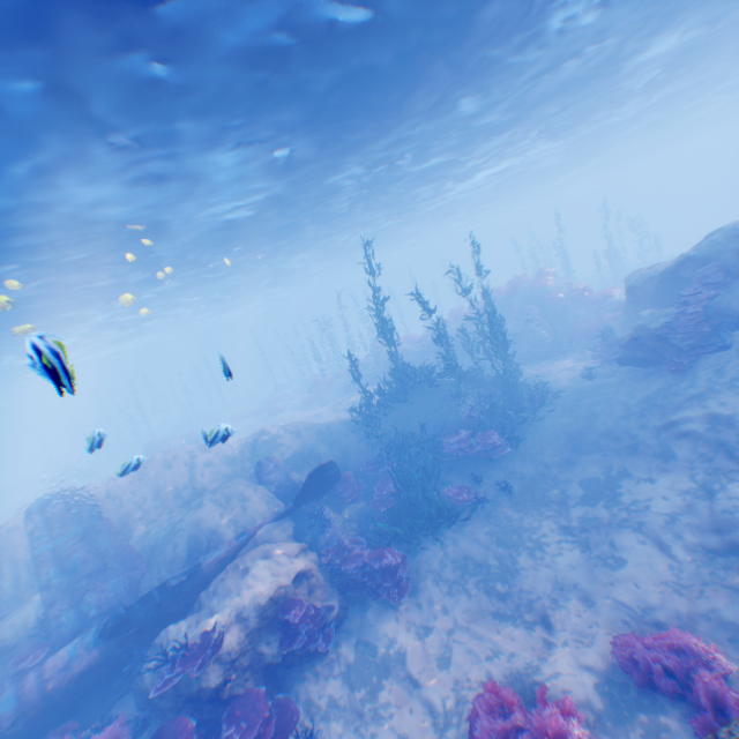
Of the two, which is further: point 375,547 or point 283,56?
point 375,547

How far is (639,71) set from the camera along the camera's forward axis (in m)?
19.0

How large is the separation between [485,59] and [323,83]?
6050 millimetres

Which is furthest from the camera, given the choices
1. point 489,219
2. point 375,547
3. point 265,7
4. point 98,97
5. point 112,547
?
point 489,219

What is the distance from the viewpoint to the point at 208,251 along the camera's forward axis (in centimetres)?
2252

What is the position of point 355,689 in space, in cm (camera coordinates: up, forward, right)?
(-733, 845, -33)

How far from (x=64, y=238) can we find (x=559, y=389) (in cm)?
2052

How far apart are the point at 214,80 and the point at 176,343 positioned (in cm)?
7757

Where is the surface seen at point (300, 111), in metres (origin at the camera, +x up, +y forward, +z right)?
(8.15, 11.66, -2.17)

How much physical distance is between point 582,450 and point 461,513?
4.32 meters

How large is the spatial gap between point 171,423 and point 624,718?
54.2 meters

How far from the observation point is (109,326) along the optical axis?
112ft

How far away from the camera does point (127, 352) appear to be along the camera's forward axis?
6128 cm

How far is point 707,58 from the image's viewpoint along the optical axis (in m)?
21.0

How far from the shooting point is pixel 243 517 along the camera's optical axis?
39.0ft

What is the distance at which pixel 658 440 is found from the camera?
1023 centimetres

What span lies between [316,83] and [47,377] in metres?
11.8

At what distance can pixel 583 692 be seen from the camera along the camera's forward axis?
6492 mm

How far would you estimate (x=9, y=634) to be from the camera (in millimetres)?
11305

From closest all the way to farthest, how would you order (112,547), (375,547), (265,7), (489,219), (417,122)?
(265,7)
(375,547)
(112,547)
(417,122)
(489,219)

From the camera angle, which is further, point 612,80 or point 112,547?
point 612,80

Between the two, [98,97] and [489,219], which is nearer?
[98,97]

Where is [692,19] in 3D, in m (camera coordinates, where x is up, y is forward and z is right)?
(14.54, 15.33, 13.39)
